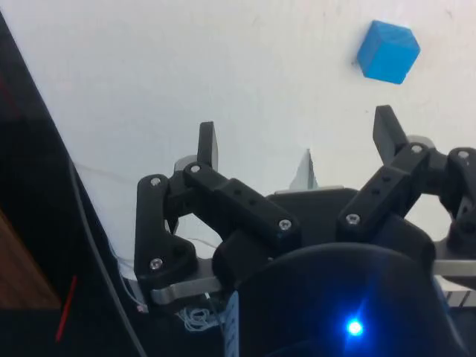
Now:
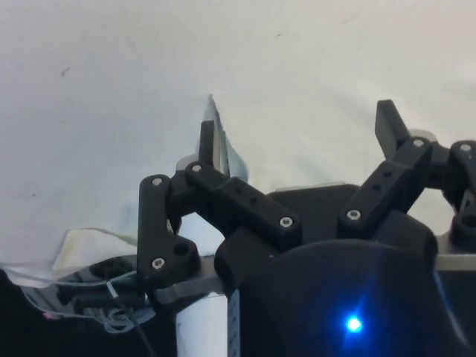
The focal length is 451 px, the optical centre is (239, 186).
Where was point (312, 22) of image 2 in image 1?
[392, 104]
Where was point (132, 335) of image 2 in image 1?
[205, 335]
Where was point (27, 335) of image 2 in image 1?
[120, 324]
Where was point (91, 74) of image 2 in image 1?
[227, 127]
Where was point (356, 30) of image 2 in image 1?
[426, 112]
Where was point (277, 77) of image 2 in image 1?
[361, 140]
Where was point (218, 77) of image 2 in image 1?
[316, 136]
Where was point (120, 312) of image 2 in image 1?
[199, 313]
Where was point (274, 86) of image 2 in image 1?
[357, 146]
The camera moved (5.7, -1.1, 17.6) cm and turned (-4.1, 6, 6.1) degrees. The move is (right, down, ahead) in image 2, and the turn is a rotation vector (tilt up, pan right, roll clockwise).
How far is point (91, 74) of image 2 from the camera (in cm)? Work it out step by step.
Match in image 1: (227, 127)
Lens distortion: small
With the camera's turn undone = (227, 127) rotated by (4.1, -6, -6.1) degrees = (171, 97)
Parallax in x = 171 − 91 = 80 px
Pixels from centre = 171 − 239 = -68 px
Depth = (focal length × move right − pixels from centre × move ahead) ÷ parallax = (451 × 5.7 − (-68) × 17.6) ÷ 80 = (2570.7 − (-1196.8)) ÷ 80 = 3767.5 ÷ 80 = 47.1 cm
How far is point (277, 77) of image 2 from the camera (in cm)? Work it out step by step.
Match in image 1: (361, 140)
Lens distortion: small
With the camera's turn undone = (361, 140) rotated by (4.1, -6, -6.1) degrees = (305, 98)
Parallax in x = 305 − 277 = 28 px
Pixels from centre = 305 − 239 = 66 px
Depth = (focal length × move right − pixels from centre × move ahead) ÷ parallax = (451 × 5.7 − 66 × 17.6) ÷ 28 = (2570.7 − 1161.6) ÷ 28 = 1409.1 ÷ 28 = 50.3 cm
